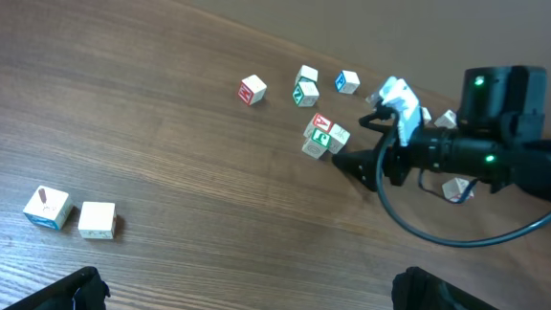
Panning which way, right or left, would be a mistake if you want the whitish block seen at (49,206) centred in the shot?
right
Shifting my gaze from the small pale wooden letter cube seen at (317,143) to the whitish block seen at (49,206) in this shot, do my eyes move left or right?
left
